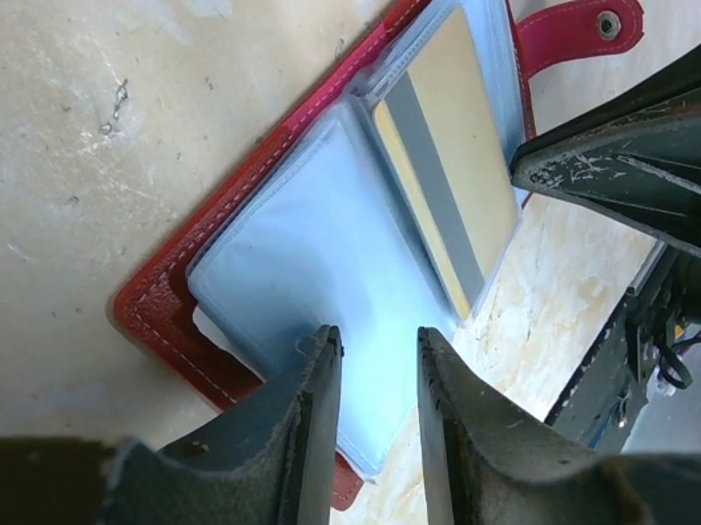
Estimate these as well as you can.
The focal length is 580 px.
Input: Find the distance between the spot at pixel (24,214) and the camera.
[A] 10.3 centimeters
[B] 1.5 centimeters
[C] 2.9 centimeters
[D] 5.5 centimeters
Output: A
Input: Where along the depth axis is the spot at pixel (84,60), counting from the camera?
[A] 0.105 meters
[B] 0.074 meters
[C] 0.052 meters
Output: A
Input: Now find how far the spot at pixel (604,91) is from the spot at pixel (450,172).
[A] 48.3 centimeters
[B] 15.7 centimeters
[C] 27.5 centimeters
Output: B
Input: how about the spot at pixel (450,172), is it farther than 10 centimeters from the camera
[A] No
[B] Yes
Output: B
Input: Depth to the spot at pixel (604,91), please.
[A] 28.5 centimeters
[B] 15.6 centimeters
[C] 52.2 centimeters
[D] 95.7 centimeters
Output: A
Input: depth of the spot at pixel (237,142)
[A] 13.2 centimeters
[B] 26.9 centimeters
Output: A
